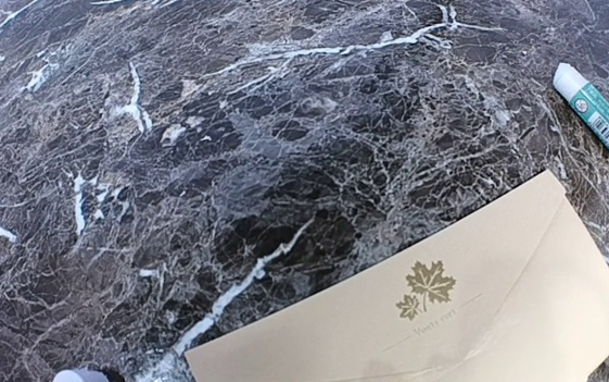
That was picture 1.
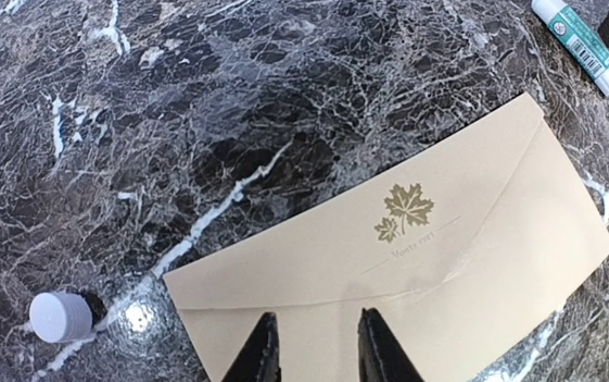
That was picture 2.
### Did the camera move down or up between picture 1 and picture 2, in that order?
down

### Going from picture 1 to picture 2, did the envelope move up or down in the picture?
up

